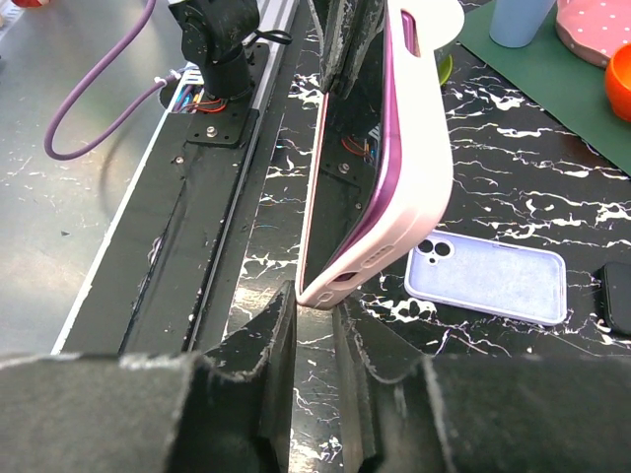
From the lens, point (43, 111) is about 537 millimetres away.
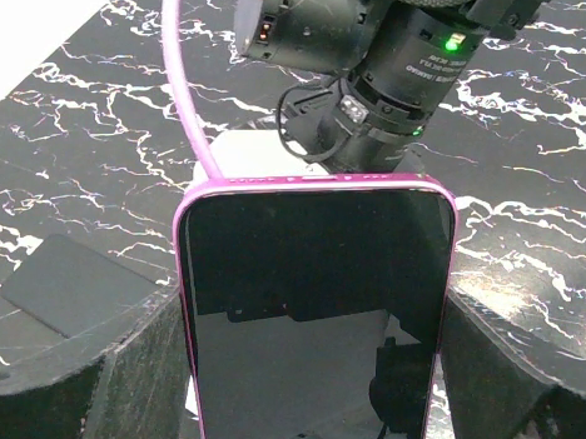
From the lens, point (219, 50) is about 590 millimetres away.
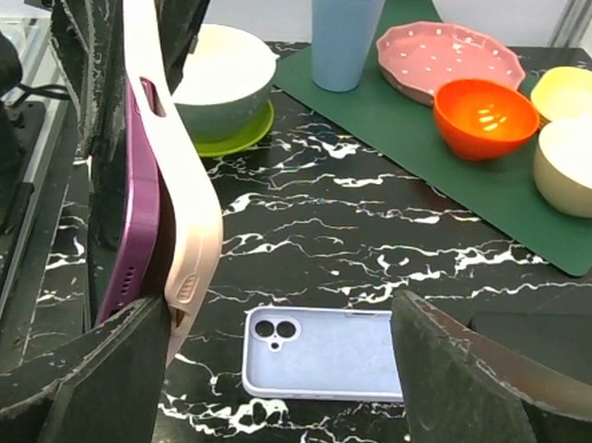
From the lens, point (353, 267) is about 482 millimetres away.
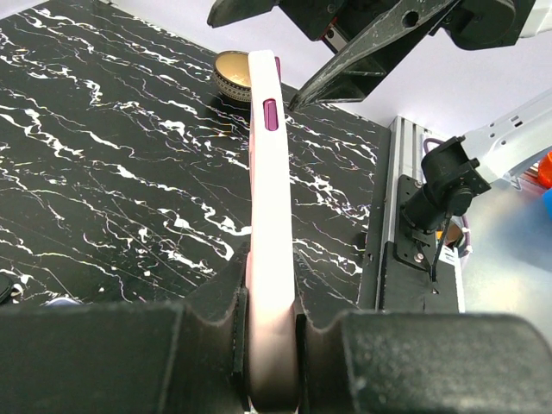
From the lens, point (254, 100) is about 134 millimetres away.
